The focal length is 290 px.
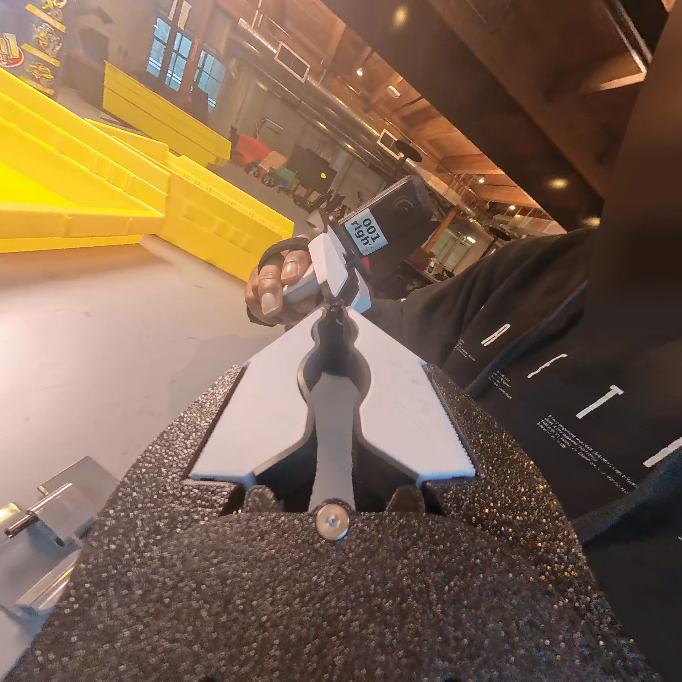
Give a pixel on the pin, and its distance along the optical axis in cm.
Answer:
[336,312], 14.1 cm

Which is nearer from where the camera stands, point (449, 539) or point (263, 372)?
point (449, 539)

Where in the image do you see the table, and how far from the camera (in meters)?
[110, 350], 0.228 meters

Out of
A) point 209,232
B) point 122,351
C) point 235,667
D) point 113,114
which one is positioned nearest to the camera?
point 235,667

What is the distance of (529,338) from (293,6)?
6.109 metres

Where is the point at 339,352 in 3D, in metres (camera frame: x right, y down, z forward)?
(-0.002, 0.015, 0.396)

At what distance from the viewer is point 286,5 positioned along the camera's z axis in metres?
4.072

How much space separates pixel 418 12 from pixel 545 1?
3.765 feet

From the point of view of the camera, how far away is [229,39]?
164.63 inches

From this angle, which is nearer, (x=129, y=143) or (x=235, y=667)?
(x=235, y=667)

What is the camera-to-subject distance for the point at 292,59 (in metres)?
4.569

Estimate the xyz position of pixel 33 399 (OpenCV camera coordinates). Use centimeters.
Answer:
(-18.4, 3.5, 17.1)

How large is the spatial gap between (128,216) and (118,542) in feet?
1.260

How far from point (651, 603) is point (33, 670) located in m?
0.244

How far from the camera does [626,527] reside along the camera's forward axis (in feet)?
0.525

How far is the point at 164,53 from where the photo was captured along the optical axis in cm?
371.5

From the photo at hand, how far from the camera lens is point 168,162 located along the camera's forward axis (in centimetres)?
56.1

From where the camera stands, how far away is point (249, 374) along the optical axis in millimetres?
93

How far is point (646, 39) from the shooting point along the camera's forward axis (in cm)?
216.2
